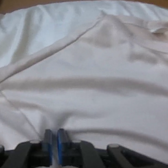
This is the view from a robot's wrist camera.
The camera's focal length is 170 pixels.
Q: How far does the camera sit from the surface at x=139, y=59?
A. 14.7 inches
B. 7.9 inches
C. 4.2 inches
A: B
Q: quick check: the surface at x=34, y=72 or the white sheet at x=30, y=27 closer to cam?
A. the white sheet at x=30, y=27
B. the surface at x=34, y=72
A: B
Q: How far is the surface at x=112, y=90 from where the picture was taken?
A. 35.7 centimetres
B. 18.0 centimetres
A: B
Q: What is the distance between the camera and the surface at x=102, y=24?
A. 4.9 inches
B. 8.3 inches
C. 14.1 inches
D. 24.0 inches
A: B
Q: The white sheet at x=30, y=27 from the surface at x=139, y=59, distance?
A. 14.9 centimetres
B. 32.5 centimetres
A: A
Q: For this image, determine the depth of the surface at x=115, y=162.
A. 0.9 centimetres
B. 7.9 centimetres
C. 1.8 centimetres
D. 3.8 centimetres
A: B
